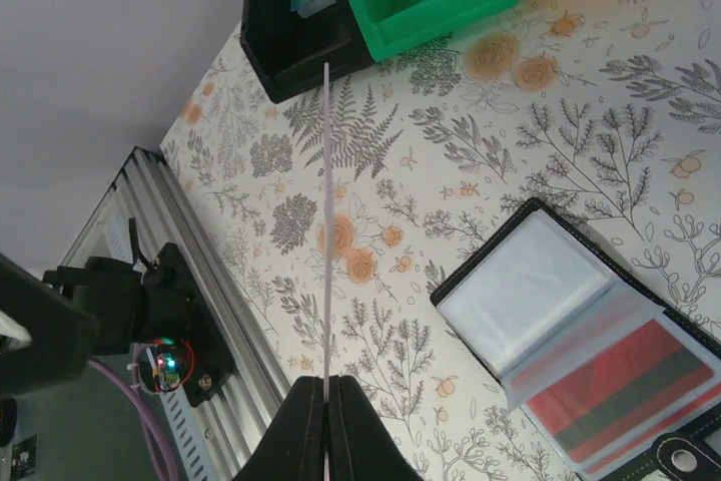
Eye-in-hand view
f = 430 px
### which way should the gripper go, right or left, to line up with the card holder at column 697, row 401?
Right.

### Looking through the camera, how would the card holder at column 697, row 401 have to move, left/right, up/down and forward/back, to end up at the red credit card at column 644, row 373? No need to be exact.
Left 0.02 m, up 0.01 m and forward 0.01 m.

